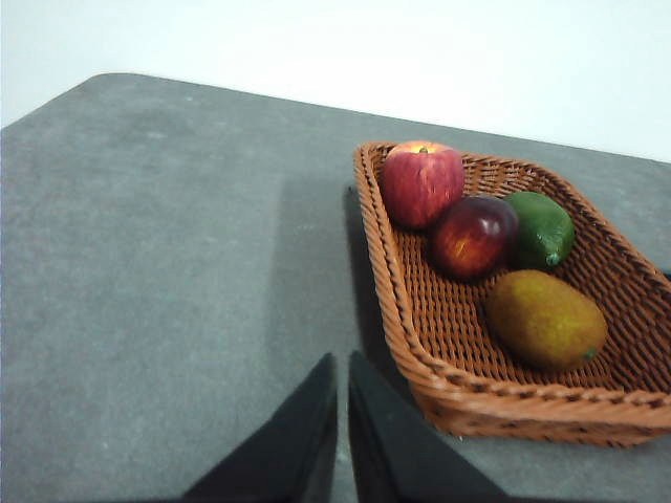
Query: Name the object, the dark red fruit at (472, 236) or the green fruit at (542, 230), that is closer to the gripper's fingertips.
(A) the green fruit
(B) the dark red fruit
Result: (B) the dark red fruit
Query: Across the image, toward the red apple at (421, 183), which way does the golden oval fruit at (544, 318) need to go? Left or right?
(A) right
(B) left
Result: (B) left
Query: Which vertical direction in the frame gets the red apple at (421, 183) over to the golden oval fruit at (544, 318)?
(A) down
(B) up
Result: (A) down
